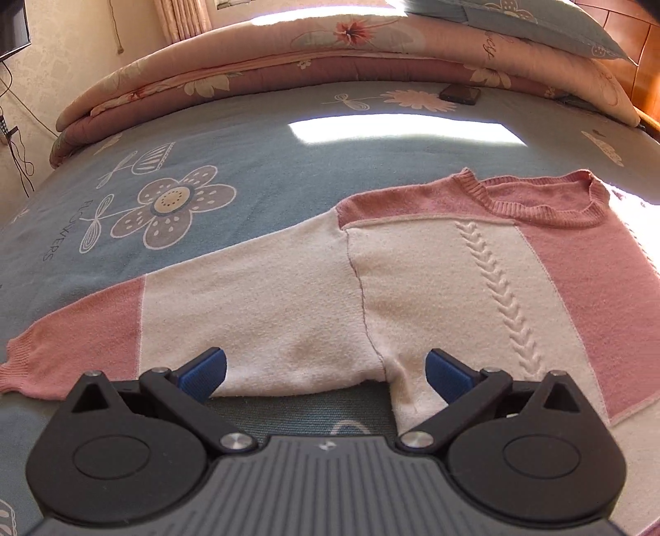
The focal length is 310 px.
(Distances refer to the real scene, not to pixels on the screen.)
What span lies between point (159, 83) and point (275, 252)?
77.1 centimetres

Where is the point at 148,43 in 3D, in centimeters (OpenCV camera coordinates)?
(-131.3, -172.6, 146.8)

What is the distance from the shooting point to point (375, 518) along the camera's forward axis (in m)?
0.037

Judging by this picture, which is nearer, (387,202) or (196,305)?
(196,305)

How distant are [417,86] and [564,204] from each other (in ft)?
1.524

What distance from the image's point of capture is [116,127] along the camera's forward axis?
67.5 cm

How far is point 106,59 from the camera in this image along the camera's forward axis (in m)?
1.241

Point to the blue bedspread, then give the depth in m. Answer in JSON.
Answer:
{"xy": [231, 164], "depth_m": 0.378}

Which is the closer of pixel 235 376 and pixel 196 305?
pixel 235 376

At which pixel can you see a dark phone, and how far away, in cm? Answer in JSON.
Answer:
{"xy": [460, 94], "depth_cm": 51.9}

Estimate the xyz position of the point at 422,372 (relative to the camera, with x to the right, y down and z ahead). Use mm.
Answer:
(57, 56, 171)

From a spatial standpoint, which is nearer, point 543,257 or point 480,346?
point 480,346

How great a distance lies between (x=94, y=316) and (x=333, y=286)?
0.729 feet

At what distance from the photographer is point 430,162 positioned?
13.17 inches

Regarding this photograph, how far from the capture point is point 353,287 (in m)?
0.209

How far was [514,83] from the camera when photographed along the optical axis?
0.569 metres

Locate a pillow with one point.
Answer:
(536, 20)

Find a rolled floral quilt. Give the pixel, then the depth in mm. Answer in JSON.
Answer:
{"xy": [330, 54], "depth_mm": 584}

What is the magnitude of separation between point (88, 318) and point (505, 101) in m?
0.812

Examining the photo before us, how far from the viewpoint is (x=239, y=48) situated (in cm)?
57.3

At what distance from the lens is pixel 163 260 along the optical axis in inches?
10.54
